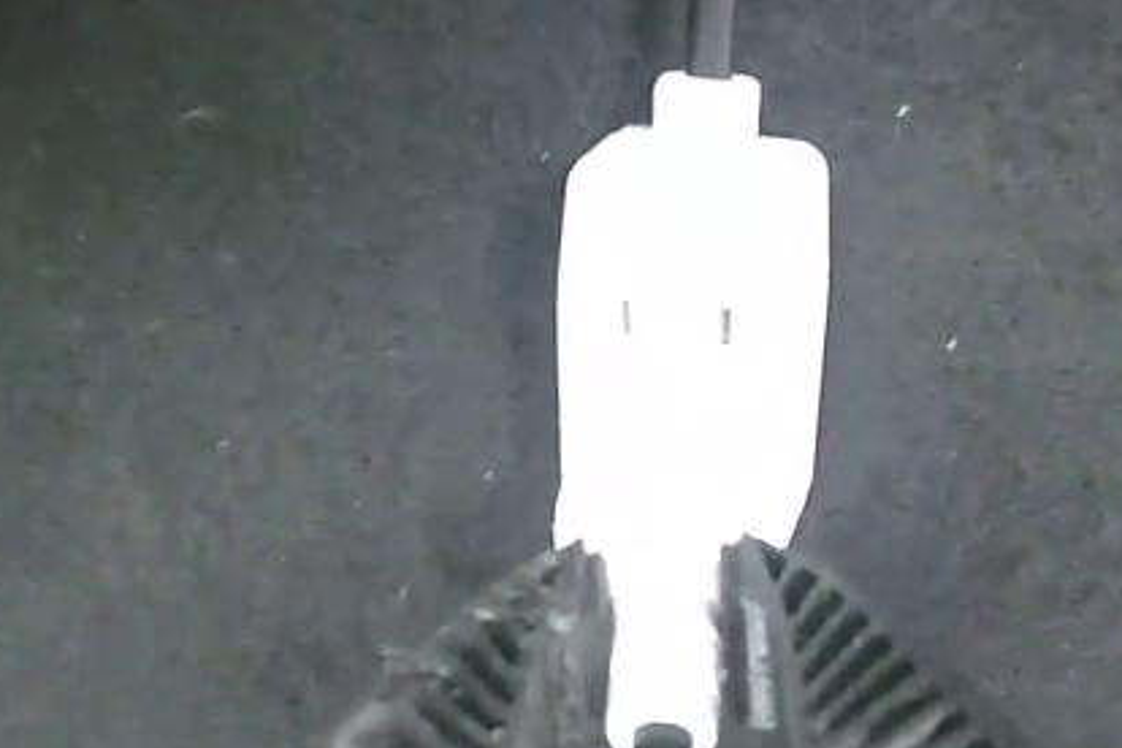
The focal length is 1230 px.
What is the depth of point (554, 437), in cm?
15.4
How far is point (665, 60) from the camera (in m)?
0.137
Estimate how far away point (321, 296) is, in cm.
14.4
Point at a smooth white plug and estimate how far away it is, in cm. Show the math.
Position in the image: (692, 275)
Endpoints: (684, 727), (698, 79)
Span in pixels = sqrt((698 - 684)^2 + (727 - 79)^2) = 648 px
Real span ≈ 6.9 cm
Distance from the camera = focal length * real span / span in pixels = 1230 * 6.9 / 648 = 13.1 cm
